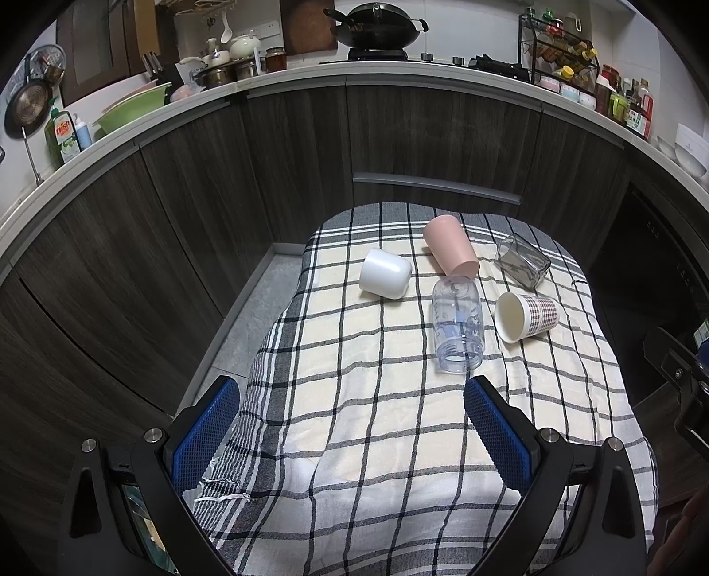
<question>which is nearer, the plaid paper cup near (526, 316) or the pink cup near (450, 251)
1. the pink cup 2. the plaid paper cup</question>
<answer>2</answer>
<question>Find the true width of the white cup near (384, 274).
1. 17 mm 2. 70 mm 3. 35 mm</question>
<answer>2</answer>
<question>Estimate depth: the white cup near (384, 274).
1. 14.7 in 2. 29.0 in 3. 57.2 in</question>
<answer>1</answer>
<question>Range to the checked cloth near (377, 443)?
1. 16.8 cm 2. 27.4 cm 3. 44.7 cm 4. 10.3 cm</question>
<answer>2</answer>
